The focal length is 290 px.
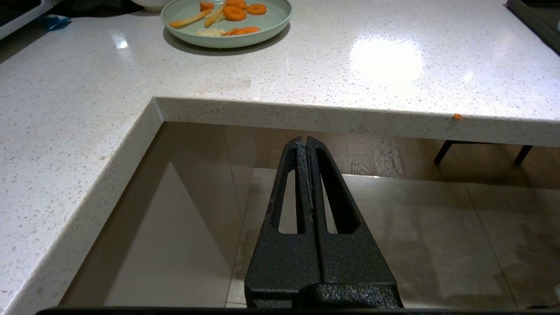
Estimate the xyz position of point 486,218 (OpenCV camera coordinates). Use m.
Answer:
(0.881, 0.238, 1.206)

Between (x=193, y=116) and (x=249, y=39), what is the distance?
0.132m

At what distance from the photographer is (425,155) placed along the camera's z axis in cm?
146.2

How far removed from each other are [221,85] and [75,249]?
21.8cm

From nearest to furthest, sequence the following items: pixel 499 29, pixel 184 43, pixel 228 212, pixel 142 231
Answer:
pixel 142 231 < pixel 184 43 < pixel 499 29 < pixel 228 212

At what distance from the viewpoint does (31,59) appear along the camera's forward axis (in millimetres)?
380

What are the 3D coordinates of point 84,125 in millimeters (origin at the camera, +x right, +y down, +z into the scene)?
(-201, -39, 288)

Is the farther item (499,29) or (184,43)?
(499,29)

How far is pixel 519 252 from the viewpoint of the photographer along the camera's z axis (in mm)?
1103

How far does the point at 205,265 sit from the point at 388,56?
0.552 m

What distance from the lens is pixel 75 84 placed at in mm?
340

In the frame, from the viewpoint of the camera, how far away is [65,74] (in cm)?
35.5

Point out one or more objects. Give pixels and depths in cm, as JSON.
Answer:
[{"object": "tiled floor", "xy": [394, 227], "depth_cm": 118.3}]

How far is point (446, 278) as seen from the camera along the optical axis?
104.1 cm

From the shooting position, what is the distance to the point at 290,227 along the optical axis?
45.61 inches

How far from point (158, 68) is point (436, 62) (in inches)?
14.78

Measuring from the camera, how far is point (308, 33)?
447 mm
